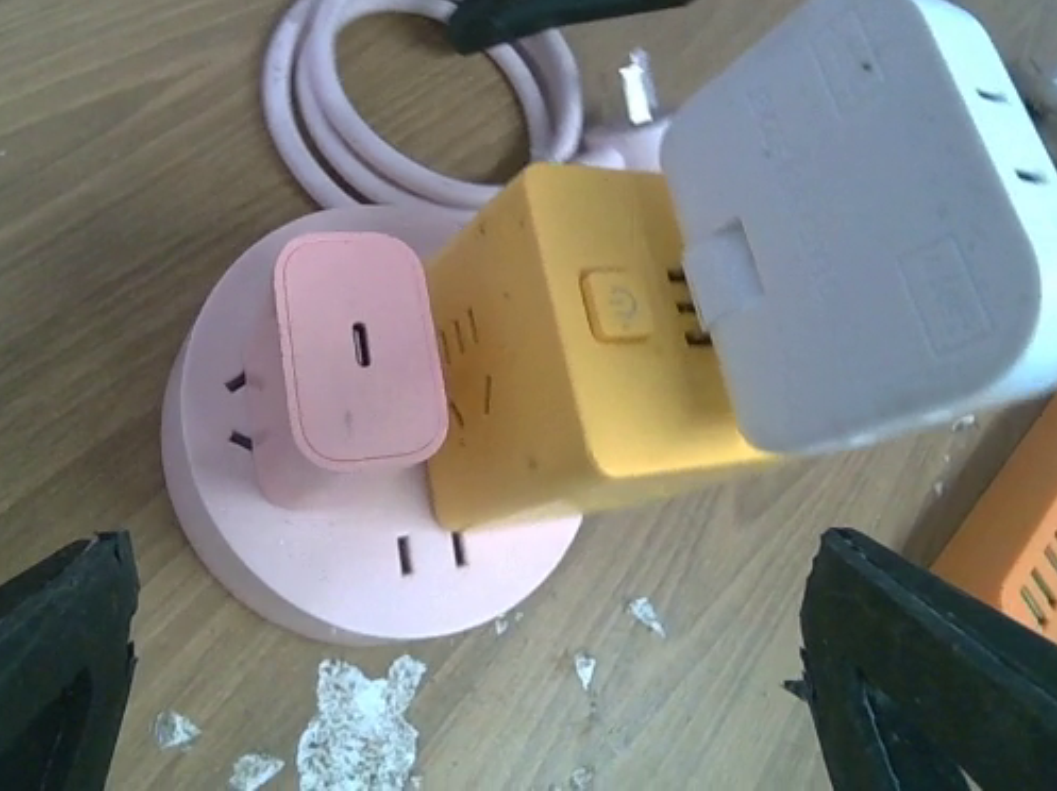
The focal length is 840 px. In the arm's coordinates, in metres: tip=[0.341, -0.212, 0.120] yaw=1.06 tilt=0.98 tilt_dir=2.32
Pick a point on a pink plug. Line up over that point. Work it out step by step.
Pink plug: at (343, 360)
Going straight down, the gripper lands at: (261, 646)
Offset right in the image ≈ -0.006 m (measured parallel to the ground, though from here the point appears right of the landing spot)
Offset up in the image ≈ 0.040 m
Image right, in the arm's axes = (cos(yaw), sin(yaw)) = (cos(1.06), sin(1.06)) = (0.489, 0.872)
Image up, in the arm's axes = (-sin(yaw), cos(yaw)) = (-0.872, 0.489)
Move = offset right × image right + offset up × image up = -0.006 × (0.489, 0.872) + 0.040 × (-0.872, 0.489) = (-0.038, 0.014) m
New position = tip + move = (0.341, -0.212) + (-0.038, 0.014) = (0.303, -0.198) m
Length of the move = √((-0.038)² + 0.014²) = 0.040 m
Lined up before moving (within 0.02 m)? 0.040 ≥ 0.02, so no
